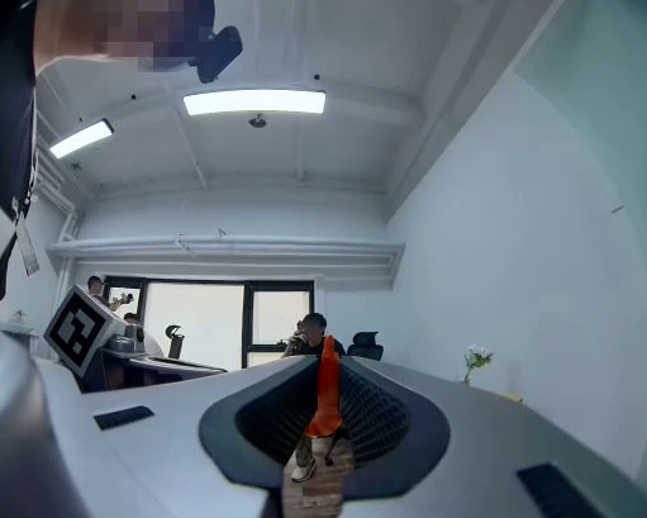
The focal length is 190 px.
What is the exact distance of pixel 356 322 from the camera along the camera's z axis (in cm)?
230.3

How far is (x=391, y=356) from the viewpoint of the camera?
218.1 centimetres

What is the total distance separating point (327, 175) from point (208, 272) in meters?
2.192

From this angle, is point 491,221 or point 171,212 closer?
point 491,221

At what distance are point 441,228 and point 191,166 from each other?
324.5 cm

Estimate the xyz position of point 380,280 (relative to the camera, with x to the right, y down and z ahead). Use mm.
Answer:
(780, 293, 2533)

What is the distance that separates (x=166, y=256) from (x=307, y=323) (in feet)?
7.453

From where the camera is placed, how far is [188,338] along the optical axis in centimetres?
219.6

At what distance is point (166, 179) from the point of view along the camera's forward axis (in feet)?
8.082

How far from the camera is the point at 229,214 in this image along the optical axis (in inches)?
97.61

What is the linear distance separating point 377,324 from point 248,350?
1.706m

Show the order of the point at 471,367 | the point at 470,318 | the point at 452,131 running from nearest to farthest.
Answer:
the point at 471,367
the point at 470,318
the point at 452,131

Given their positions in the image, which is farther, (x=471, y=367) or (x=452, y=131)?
(x=452, y=131)

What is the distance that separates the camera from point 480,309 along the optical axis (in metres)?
1.068

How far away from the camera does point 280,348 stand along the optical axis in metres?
2.315

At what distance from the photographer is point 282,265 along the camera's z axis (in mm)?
2454

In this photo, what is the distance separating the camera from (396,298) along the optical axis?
2333 mm

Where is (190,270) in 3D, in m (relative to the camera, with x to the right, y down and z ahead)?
(-1.806, 0.140, 2.326)

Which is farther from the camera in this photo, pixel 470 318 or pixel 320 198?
pixel 320 198

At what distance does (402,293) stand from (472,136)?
1779 millimetres

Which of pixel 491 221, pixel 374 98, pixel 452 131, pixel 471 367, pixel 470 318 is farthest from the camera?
pixel 374 98

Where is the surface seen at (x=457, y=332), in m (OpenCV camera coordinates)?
(1.073, 0.585, 1.265)

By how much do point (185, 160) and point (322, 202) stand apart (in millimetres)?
2068
